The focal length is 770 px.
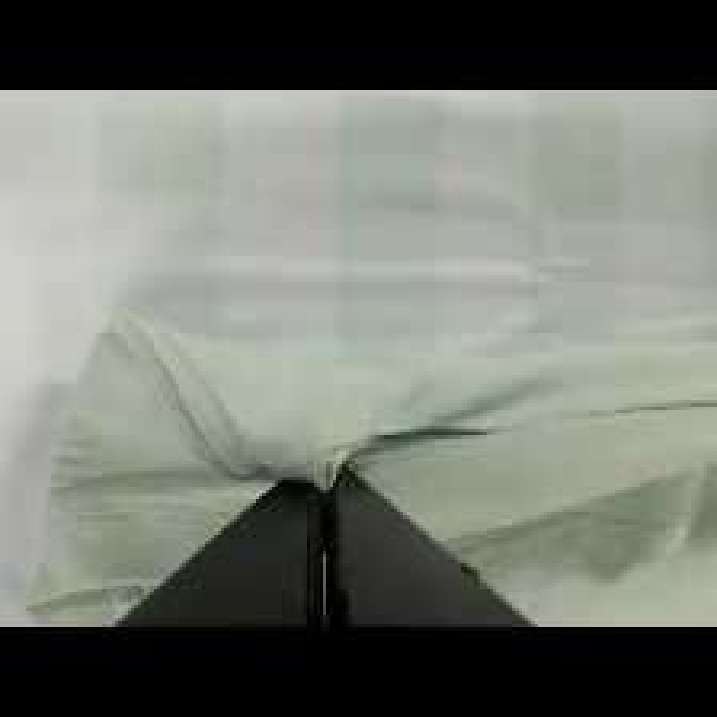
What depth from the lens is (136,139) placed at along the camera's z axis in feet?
0.810

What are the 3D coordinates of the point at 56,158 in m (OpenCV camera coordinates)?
(-0.086, -0.066, 0.238)

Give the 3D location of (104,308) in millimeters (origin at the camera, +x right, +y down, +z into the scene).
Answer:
(-74, -20, 246)

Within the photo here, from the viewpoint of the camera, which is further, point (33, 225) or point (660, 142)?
point (660, 142)

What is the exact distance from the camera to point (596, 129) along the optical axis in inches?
11.80

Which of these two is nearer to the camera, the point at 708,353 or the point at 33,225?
the point at 33,225

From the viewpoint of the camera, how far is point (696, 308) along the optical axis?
0.318 metres

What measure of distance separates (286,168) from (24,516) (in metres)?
0.143

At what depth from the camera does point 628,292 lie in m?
0.307

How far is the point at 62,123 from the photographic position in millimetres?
238

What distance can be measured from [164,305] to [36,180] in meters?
0.054

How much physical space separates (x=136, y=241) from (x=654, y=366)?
0.205 metres

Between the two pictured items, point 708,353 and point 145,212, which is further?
point 708,353

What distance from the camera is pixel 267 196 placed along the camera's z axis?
0.261 m

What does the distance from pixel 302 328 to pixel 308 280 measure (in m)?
0.017

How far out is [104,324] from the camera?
246mm

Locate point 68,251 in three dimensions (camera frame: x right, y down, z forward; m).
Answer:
(-0.083, -0.038, 0.242)

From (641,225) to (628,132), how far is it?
3.7cm

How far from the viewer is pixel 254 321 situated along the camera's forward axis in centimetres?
26.1

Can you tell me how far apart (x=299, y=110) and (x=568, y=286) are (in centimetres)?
12.2

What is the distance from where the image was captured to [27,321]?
239mm
